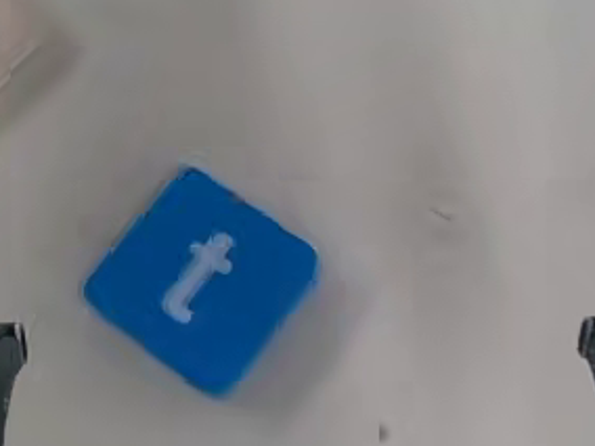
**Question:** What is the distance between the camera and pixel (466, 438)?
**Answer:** It's about 6.0in away.

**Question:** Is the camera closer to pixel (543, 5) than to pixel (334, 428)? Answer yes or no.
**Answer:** no

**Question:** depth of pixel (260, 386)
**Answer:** 6.2in, roughly.

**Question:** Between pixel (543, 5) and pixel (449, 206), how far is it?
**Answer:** 2.1in

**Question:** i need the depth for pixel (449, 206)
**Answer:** The depth is 6.7in.

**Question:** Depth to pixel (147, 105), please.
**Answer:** Looks like 6.9in.

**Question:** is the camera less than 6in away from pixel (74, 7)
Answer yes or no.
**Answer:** no

